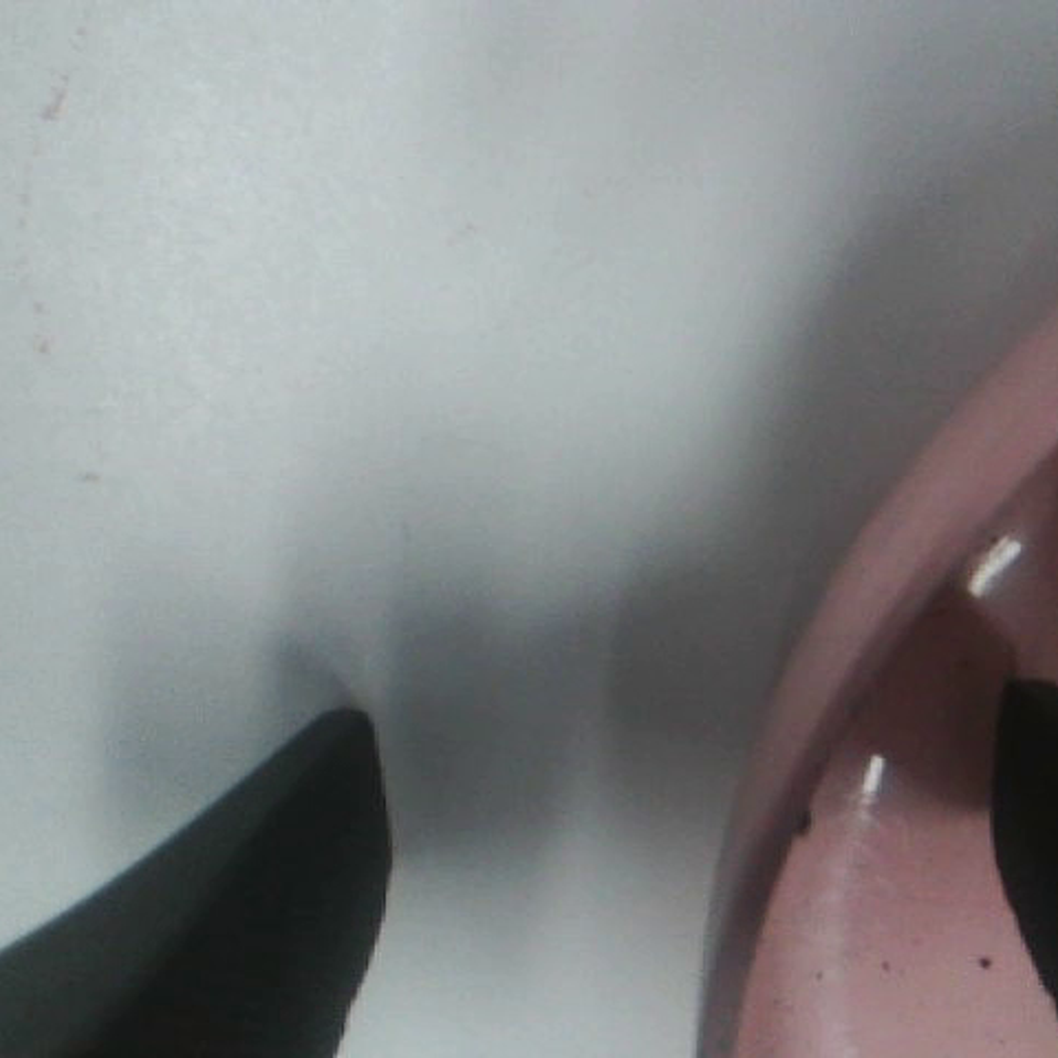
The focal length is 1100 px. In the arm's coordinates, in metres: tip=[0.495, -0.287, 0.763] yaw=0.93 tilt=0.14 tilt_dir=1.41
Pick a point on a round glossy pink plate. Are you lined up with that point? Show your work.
Round glossy pink plate: pixel (836, 649)
Going straight down, the gripper lands at: (671, 775)
Error right in the image ~ 0.015 m
Error up in the image ~ 0.016 m
Image right, in the arm's axes = (cos(yaw), sin(yaw)) = (cos(0.93), sin(0.93)) = (0.598, 0.802)
Image up, in the arm's axes = (-sin(yaw), cos(yaw)) = (-0.802, 0.598)
Move = error right * image right + error up * image up = 0.015 * (0.598, 0.802) + 0.016 * (-0.802, 0.598) = (-0.004, 0.022) m
Goal = tip + move = (0.495, -0.287) + (-0.004, 0.022) = (0.491, -0.265) m
Distance to move = sqrt((-0.004)**2 + 0.022**2) = 0.022 m
Lined up (within 0.02 m)? 0.022 >= 0.02, so no
